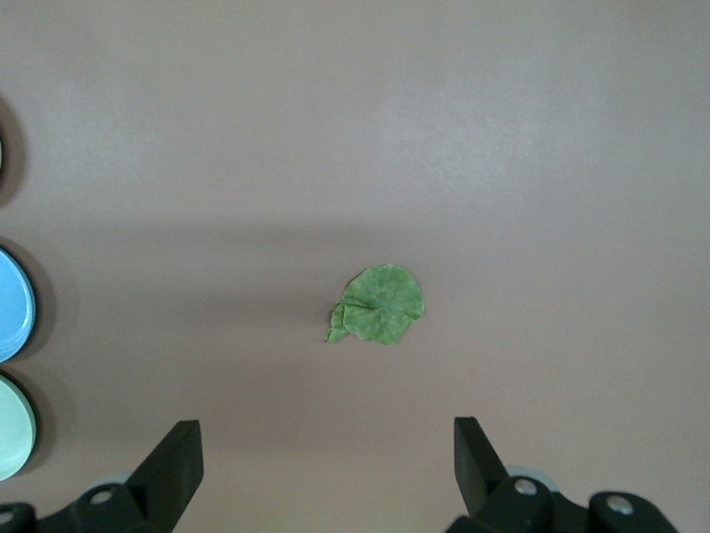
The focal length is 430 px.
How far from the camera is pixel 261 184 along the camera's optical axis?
22.79 inches

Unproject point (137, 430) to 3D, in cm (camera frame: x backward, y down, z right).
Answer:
(-66.3, 25.2, -34.3)

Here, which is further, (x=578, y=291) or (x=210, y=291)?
(x=210, y=291)

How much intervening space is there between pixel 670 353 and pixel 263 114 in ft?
2.087

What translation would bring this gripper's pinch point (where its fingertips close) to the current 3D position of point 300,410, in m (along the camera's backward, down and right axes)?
(-0.472, 0.151, -0.074)

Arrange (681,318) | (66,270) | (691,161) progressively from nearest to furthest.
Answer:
(691,161), (681,318), (66,270)

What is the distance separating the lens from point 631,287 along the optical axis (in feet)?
1.862

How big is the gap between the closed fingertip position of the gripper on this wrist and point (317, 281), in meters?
0.439

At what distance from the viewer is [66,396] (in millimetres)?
660

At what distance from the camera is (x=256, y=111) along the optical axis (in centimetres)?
56.2

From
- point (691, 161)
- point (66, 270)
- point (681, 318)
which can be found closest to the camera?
point (691, 161)

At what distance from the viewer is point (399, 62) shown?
21.18 inches

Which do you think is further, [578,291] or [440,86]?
[578,291]

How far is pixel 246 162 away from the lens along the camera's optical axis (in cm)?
57.5

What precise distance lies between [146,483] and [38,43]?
68.4cm

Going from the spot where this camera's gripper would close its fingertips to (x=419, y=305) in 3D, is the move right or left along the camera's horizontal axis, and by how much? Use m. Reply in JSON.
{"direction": "right", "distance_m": 0.097}

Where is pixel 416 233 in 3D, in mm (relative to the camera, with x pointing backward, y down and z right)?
(-576, -46, 79)

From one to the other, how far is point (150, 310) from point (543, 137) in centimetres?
59.0

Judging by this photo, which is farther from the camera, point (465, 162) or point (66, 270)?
point (66, 270)

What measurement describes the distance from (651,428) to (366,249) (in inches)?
18.77

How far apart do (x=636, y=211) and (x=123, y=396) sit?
0.775 m

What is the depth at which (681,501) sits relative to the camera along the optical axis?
61.9 cm

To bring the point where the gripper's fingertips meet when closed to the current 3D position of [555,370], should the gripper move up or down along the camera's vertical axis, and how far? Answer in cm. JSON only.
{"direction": "down", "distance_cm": 8.3}

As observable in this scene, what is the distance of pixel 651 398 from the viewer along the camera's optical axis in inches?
23.37

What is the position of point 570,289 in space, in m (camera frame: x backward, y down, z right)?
(-0.574, 0.028, 0.287)

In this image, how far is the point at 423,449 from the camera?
2.077 ft

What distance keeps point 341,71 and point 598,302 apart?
17.97 inches
